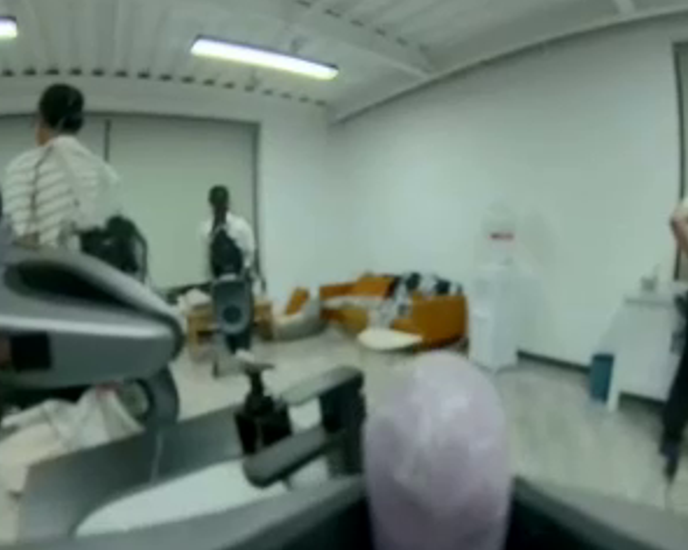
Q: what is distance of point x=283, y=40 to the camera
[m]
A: The depth is 3.019 meters.
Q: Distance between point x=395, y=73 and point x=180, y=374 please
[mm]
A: ~3689 millimeters
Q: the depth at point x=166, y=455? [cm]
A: Roughly 58.0 centimeters.
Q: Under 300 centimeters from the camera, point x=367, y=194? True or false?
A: false
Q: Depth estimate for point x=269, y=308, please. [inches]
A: Maybe 158.5 inches.
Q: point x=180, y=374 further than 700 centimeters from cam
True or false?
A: false
